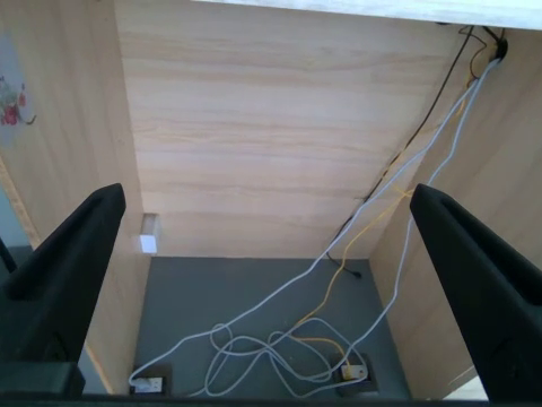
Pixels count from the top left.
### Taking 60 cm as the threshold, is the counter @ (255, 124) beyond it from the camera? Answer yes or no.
yes

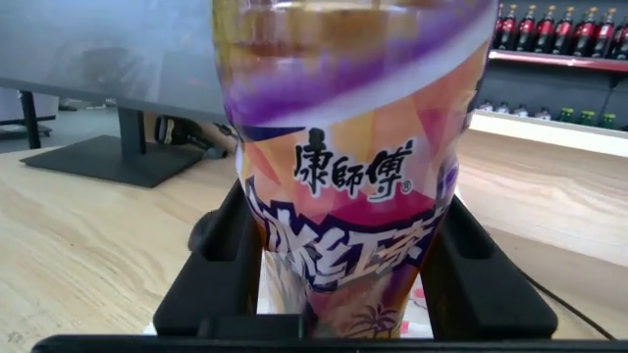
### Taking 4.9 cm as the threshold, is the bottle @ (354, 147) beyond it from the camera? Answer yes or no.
yes

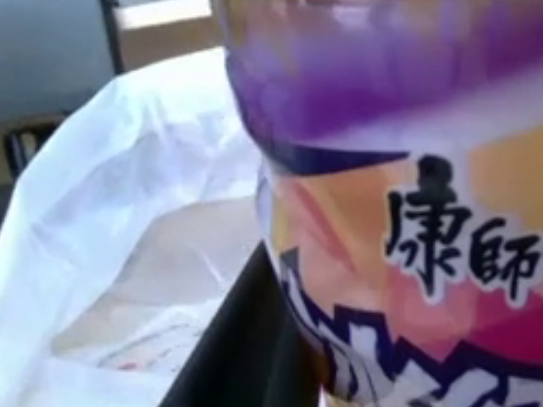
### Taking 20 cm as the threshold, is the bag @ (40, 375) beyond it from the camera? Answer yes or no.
yes

